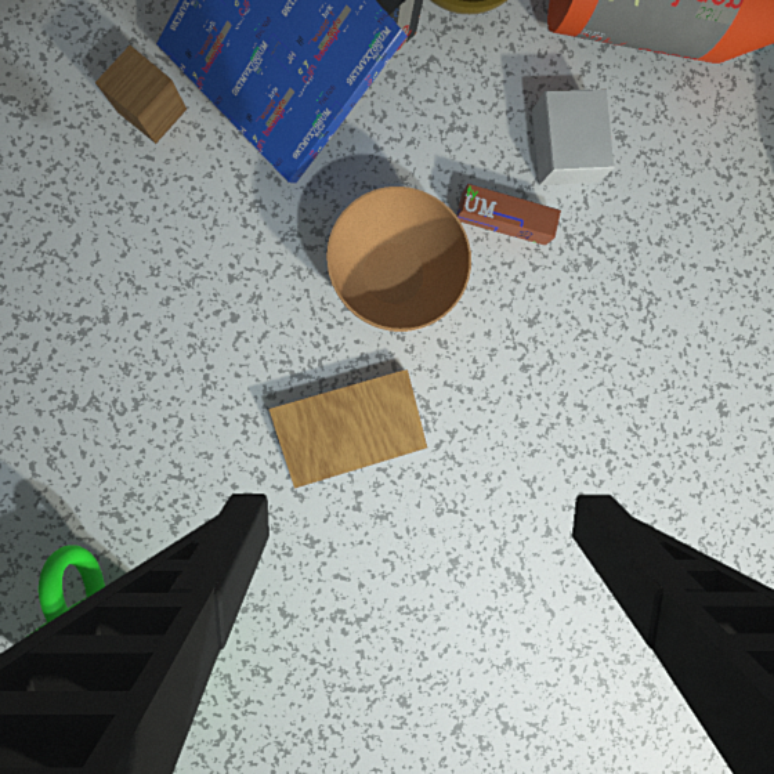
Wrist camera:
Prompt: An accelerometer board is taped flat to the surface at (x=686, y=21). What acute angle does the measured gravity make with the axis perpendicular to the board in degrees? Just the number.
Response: 64

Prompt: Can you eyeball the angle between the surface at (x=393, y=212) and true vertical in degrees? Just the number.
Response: 34

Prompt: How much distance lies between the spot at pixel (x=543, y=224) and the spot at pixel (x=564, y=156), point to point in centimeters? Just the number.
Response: 4.4

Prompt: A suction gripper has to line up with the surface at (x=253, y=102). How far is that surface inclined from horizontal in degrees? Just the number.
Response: 30

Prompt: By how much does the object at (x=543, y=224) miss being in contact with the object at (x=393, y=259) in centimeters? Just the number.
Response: 1.7

